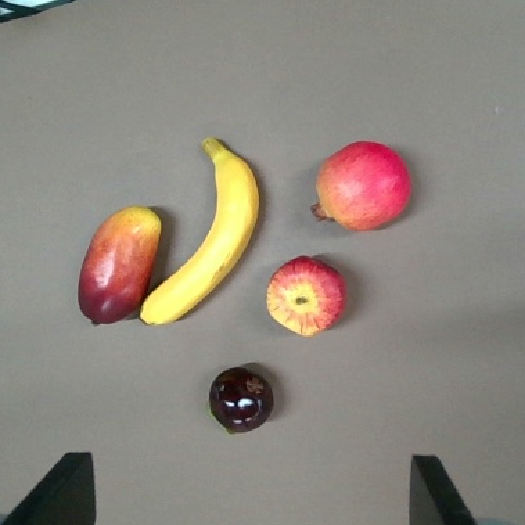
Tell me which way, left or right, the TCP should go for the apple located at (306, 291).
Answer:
right
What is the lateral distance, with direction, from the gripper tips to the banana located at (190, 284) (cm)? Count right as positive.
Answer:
-7.9
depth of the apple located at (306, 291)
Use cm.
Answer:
45.6
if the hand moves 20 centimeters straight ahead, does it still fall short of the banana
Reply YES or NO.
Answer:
YES
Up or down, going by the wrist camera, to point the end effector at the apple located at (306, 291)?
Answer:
up
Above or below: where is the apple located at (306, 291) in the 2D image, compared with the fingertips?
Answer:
above
